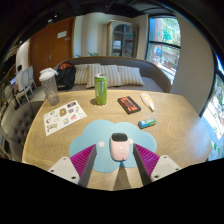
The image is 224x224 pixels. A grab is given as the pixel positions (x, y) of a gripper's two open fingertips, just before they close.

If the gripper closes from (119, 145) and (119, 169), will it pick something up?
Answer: No

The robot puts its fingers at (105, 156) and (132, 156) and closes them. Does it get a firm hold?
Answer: Yes

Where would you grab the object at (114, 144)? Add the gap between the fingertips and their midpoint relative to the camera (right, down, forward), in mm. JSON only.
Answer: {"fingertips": [[107, 147], [130, 147]], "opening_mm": 79, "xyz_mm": [23, 120, 276]}

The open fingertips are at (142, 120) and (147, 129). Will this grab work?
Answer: Yes

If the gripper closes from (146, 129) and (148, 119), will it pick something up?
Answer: Yes

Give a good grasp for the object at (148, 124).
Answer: [[143, 119], [150, 129]]

